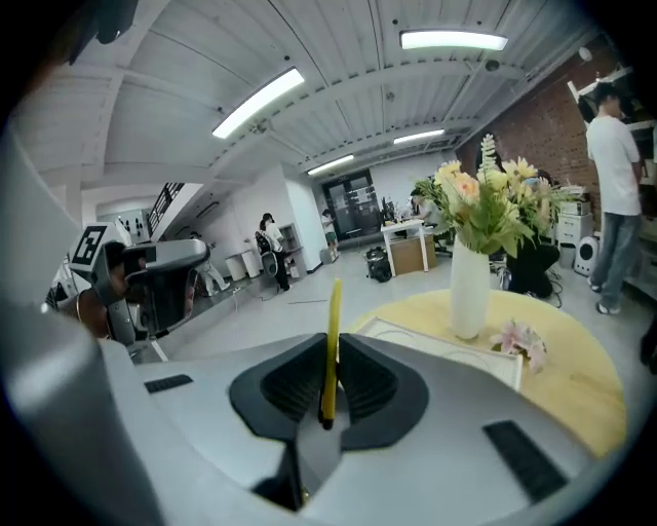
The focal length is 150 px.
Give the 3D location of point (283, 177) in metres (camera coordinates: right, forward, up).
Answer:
(-1.178, 3.385, 1.943)

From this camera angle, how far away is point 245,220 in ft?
13.179

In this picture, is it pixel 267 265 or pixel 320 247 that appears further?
pixel 320 247

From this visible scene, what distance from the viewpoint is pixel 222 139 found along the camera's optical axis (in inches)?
71.03

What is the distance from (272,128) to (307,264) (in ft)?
9.692

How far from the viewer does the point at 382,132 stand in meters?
3.014

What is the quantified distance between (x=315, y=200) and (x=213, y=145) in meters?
3.345

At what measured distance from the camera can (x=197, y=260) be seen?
0.158m

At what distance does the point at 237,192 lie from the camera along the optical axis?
3.888m

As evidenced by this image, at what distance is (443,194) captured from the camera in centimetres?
20.6

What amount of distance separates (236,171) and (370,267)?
3681mm

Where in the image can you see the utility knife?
(332, 324)

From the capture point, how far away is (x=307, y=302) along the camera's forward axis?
2341 mm

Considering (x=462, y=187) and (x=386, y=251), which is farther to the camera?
(x=386, y=251)

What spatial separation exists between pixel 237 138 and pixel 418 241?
11.027ft

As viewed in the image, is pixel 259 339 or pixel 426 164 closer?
pixel 259 339

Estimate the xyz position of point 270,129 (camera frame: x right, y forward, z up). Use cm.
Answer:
(-87.6, 171.5, 180.2)

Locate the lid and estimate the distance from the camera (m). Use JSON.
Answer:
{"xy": [442, 345], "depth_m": 0.181}

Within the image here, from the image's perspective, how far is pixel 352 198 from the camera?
16.178 feet
